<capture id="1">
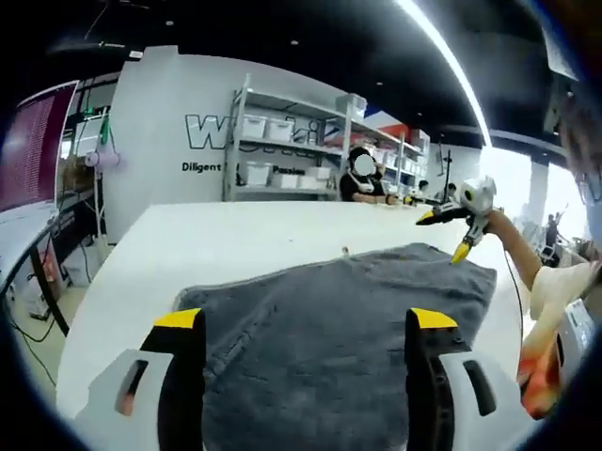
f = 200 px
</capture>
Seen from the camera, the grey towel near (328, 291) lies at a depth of 11.6 in.
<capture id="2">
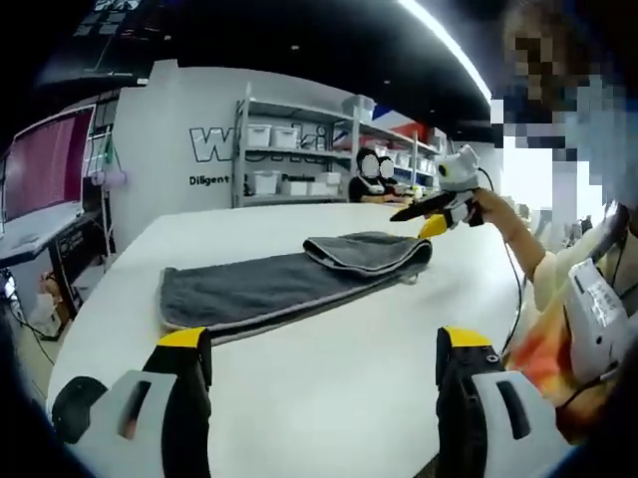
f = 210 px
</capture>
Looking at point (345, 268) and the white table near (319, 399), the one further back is point (345, 268).
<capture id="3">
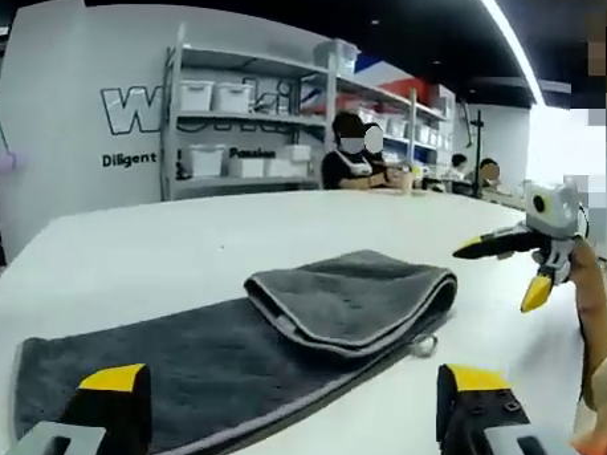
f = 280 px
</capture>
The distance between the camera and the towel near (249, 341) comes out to 9.3 in.
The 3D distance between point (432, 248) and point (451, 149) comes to 202.9 in.
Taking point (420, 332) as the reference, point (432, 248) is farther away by 12.3 in.
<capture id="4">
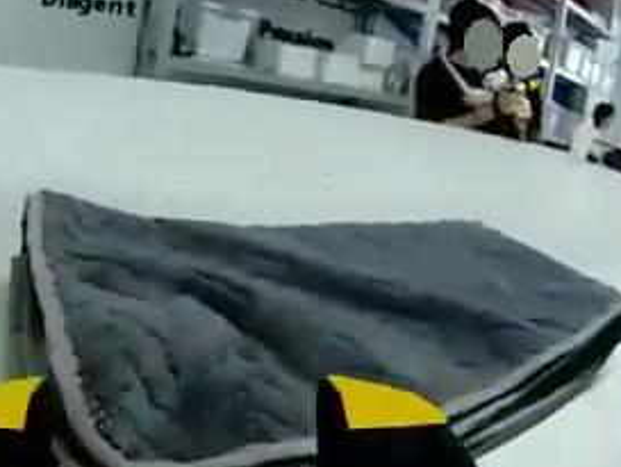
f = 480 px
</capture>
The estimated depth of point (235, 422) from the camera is 5.9 in.
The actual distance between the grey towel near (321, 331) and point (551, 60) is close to 156.1 in.
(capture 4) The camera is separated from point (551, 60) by 132.6 in.
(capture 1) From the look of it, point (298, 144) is 86.8 in from the camera.
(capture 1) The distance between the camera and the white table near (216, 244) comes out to 17.7 in.
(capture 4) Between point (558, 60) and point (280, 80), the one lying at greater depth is point (558, 60).
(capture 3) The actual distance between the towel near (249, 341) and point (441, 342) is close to 8.2 in.
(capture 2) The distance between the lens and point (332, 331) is 8.7 in.
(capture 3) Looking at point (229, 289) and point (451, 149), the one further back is point (451, 149).
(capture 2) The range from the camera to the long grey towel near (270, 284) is 10.8 in.
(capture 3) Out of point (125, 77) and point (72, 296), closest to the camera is point (72, 296).
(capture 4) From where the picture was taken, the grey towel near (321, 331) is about 8.3 in away.
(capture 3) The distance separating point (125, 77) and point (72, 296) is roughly 101.7 in.
